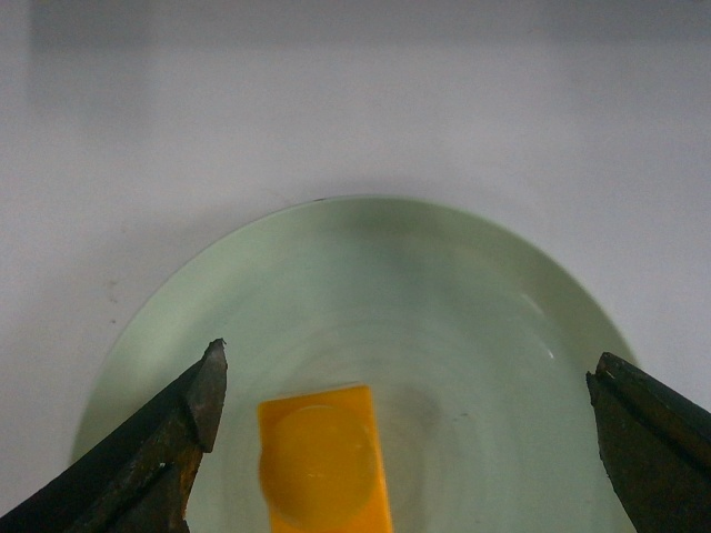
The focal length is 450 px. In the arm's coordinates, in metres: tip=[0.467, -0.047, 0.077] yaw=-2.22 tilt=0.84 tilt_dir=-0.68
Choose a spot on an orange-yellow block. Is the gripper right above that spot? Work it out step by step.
Orange-yellow block: at (322, 474)
Spot straight below the gripper: (386, 392)
Offset right in the picture ≈ -0.017 m
Offset up in the picture ≈ -0.018 m
Picture right, in the arm's axes = (cos(yaw), sin(yaw)) = (cos(-2.22), sin(-2.22)) = (-0.605, -0.797)
Picture up, in the arm's axes = (-sin(yaw), cos(yaw)) = (0.797, -0.605)
Move = offset right × picture right + offset up × picture up = -0.017 × (-0.605, -0.797) + (-0.018) × (0.797, -0.605) = (-0.004, 0.024) m
New position = tip + move = (0.467, -0.047) + (-0.004, 0.024) = (0.463, -0.023) m
Distance to move = √((-0.004)² + 0.024²) = 0.024 m
Lined up (within 0.02 m)? 0.024 ≥ 0.02, so no
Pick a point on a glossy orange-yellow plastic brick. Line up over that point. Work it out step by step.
Glossy orange-yellow plastic brick: at (353, 399)
Spot straight below the gripper: (386, 392)
Offset right in the picture ≈ -0.011 m
Offset up in the picture ≈ -0.003 m
Picture right, in the arm's axes = (cos(yaw), sin(yaw)) = (cos(-2.22), sin(-2.22)) = (-0.605, -0.797)
Picture up, in the arm's axes = (-sin(yaw), cos(yaw)) = (0.797, -0.605)
Move = offset right × picture right + offset up × picture up = -0.011 × (-0.605, -0.797) + (-0.003) × (0.797, -0.605) = (0.004, 0.011) m
New position = tip + move = (0.467, -0.047) + (0.004, 0.011) = (0.471, -0.036) m
Distance to move = √(0.004² + 0.011²) = 0.012 m
Lined up before the move (within 0.02 m)? 0.012 < 0.02, so yes
